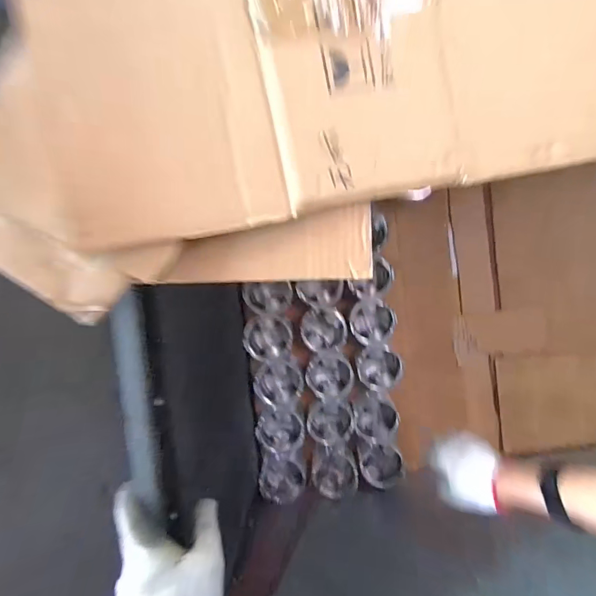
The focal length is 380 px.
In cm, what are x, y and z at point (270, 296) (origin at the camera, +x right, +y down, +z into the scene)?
(-5.2, -0.7, 81.8)

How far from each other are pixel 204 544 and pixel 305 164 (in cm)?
37.6

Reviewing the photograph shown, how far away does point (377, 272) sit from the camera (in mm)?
794

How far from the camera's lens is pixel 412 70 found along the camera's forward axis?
0.328 meters

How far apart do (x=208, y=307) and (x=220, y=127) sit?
47.8 centimetres

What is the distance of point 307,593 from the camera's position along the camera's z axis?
25.70 inches

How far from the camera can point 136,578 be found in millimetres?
386

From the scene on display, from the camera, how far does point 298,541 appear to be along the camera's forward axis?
0.734 meters

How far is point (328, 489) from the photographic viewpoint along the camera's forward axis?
31.94 inches

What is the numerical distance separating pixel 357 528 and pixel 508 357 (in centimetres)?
48.9

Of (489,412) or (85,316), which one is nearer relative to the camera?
(85,316)

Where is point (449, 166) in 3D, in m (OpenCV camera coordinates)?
(0.141, -0.122, 0.336)

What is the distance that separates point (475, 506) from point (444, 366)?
38.1cm

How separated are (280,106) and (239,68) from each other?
45mm

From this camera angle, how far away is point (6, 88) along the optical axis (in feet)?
1.067

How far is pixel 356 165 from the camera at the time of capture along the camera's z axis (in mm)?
332

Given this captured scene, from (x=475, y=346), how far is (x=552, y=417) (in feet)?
0.814

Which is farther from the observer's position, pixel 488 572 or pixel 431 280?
pixel 431 280

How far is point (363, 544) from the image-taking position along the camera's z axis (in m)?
0.724

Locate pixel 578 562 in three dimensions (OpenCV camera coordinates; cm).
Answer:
(39.8, 37.3, 52.7)

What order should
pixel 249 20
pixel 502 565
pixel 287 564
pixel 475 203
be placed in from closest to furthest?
pixel 249 20
pixel 502 565
pixel 287 564
pixel 475 203

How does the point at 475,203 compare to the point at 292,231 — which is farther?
the point at 475,203

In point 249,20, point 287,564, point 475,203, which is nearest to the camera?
point 249,20
